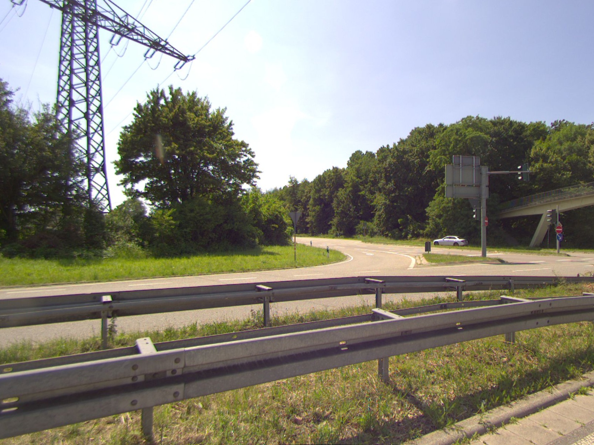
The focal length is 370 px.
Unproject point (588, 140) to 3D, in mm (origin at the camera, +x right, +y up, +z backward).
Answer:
(43585, 11757, -51693)

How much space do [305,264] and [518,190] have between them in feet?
151

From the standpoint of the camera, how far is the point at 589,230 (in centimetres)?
4405

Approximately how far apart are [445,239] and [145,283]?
43.7 m

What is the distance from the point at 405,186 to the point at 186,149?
4635cm

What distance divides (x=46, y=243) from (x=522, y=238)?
52454 millimetres

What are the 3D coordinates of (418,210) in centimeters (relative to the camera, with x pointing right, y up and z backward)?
(2308, 212, -6775)

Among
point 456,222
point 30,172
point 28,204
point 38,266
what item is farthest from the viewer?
point 456,222

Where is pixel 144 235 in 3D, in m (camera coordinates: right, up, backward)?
(-8.82, -0.73, -21.88)

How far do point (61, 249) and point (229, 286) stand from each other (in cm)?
1257

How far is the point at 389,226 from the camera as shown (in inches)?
2676

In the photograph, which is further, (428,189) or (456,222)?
(428,189)

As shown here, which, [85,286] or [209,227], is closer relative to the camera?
[85,286]

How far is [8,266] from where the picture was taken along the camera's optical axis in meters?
13.9

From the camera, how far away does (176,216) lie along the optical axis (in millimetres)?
23113

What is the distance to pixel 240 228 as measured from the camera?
25.7 metres

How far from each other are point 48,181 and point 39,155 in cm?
138

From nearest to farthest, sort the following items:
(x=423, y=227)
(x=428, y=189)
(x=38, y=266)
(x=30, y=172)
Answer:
(x=38, y=266) → (x=30, y=172) → (x=423, y=227) → (x=428, y=189)

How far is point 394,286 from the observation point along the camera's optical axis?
6727 mm

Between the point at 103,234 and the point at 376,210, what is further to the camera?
the point at 376,210

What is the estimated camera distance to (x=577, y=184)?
45.4 metres

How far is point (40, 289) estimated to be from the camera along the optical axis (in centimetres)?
1094

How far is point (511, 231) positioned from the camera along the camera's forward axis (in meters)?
51.9
